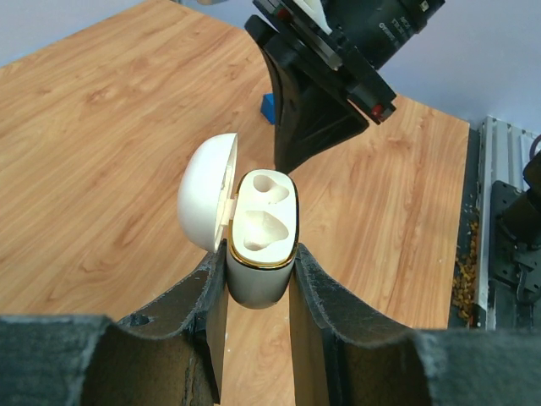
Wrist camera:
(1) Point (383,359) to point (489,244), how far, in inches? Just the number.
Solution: 21.2
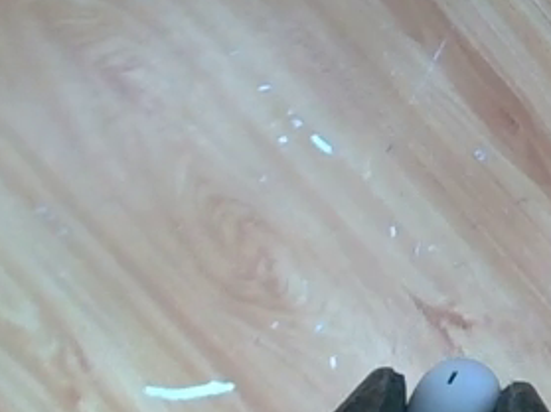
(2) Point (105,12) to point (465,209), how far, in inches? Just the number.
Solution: 5.4
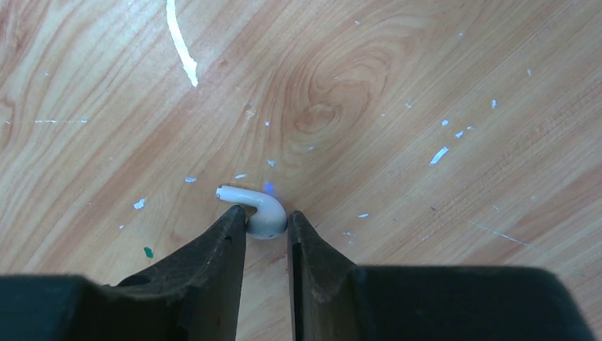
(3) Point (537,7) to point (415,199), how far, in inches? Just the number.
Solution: 3.1
